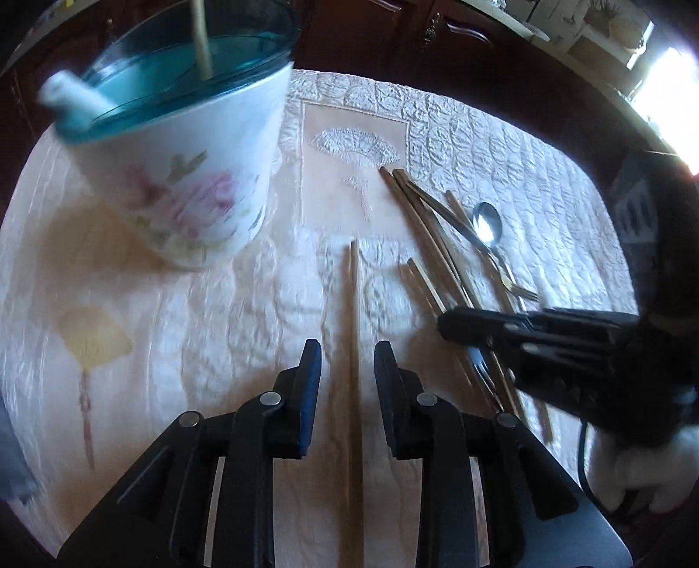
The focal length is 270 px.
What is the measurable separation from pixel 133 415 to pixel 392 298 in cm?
17.1

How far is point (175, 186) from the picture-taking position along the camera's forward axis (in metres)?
0.081

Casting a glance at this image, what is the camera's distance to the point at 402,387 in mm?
86

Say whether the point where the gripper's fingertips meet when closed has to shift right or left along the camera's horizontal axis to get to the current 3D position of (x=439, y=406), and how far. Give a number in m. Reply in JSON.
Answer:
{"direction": "right", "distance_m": 0.029}

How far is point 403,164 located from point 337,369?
0.184 metres

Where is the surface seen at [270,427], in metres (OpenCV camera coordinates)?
(-0.022, 0.041, 0.069)

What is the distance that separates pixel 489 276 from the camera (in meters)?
0.193

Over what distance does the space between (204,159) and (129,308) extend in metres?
0.111

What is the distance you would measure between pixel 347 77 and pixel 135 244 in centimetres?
23.2

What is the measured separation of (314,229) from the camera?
0.175 m

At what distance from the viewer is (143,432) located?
0.320 ft

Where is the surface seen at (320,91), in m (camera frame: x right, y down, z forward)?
(-0.023, -0.174, 0.195)

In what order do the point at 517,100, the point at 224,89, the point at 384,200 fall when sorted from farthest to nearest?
1. the point at 517,100
2. the point at 384,200
3. the point at 224,89

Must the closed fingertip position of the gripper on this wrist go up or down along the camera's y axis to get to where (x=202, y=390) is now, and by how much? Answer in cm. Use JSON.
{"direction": "down", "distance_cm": 1.9}

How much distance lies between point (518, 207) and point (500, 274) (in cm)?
11.2

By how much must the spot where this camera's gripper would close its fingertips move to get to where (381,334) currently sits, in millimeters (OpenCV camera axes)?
(21, -7, 23)

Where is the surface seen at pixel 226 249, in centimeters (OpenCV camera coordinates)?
(-6.9, -2.1, 14.5)

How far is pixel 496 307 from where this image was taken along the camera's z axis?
18.1cm

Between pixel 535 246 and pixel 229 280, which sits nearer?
pixel 229 280

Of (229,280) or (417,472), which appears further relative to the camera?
(229,280)

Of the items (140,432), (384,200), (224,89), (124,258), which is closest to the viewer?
(224,89)

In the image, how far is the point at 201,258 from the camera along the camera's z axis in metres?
0.138

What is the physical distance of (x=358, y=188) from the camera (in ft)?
0.652

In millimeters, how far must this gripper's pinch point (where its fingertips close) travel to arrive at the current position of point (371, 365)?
22

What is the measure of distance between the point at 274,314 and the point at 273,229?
59 mm

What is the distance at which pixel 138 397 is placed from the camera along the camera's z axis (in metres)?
0.105

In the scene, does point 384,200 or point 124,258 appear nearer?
point 124,258
